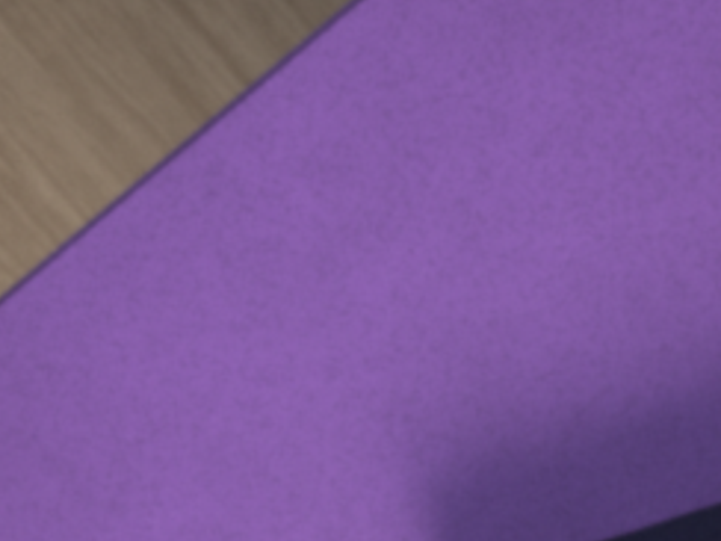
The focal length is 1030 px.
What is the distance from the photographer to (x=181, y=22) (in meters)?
1.123

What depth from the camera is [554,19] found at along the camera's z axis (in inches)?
9.36

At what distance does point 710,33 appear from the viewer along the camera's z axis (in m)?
0.235

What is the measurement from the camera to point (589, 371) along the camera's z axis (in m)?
0.254

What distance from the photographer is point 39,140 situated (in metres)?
1.163

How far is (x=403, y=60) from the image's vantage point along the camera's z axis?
9.56 inches

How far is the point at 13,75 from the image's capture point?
1151 millimetres
